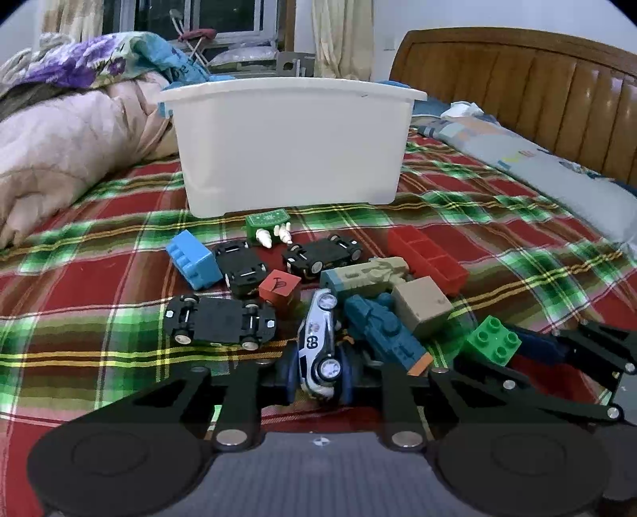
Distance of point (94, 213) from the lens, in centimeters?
29.4 centimeters
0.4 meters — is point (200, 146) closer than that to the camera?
yes
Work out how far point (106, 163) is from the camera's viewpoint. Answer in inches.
15.0 inches
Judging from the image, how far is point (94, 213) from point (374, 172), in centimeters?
35.1 centimeters
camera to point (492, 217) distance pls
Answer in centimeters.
33.9 centimeters
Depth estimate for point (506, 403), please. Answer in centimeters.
6.7 centimeters
